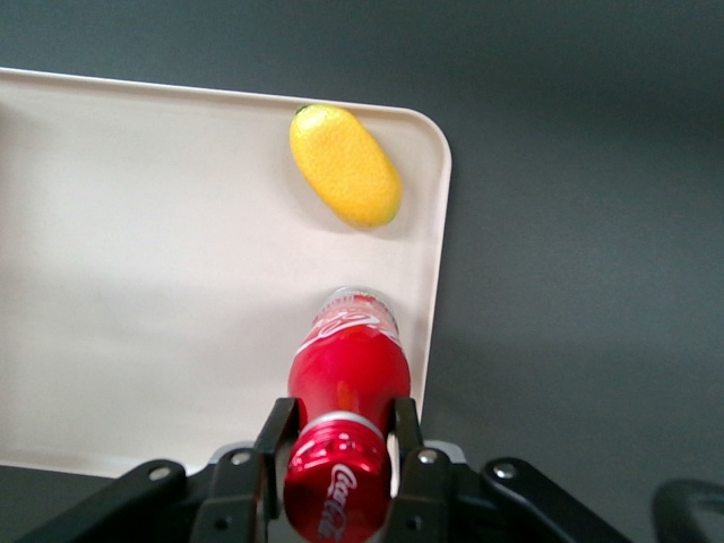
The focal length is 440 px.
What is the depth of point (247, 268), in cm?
30.0
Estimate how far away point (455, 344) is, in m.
0.302
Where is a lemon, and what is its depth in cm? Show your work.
Location: (341, 158)
Edge pixels: (302, 107), (388, 222)
Span in pixels = sqrt((388 - 302)^2 + (222 - 107)^2) = 144 px
True span ≈ 8.6 cm
Depth = focal length * true span / span in pixels = 440 * 8.6 / 144 = 26.3 cm
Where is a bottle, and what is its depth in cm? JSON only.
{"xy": [351, 370], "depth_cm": 15.7}
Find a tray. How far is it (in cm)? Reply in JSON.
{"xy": [172, 253], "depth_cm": 30.0}
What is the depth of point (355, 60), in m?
0.290
